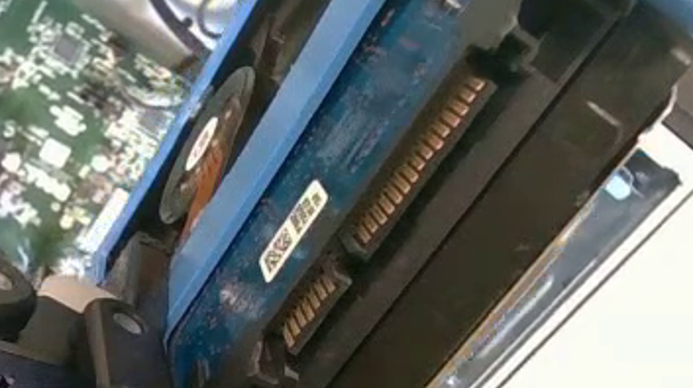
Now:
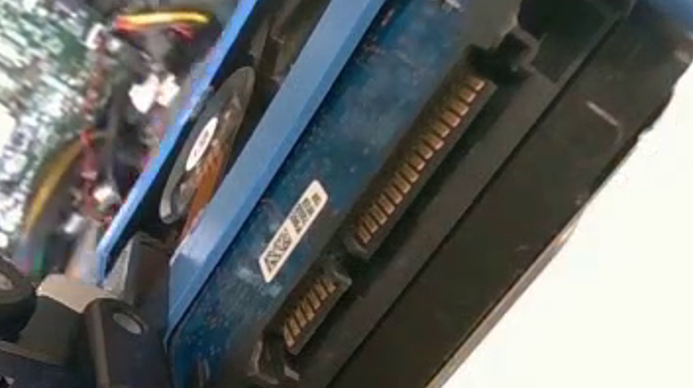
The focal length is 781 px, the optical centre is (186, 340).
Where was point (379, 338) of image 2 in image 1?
on the gripper
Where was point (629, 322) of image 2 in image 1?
out of view
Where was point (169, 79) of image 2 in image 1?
hidden
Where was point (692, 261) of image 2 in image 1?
out of view
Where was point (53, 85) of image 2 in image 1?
hidden
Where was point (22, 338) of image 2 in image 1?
on the gripper
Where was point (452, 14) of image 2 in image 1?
on the gripper
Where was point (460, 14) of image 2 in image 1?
on the gripper
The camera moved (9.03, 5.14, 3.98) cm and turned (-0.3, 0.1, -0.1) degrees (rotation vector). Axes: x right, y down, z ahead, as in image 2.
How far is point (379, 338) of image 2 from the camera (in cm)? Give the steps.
In image 1: it moves with the camera, so can't triangulate
Depth by eye: about 10.1 cm
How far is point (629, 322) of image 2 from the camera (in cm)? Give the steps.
In image 1: out of view, so can't triangulate
Depth by eye: about 54.1 cm
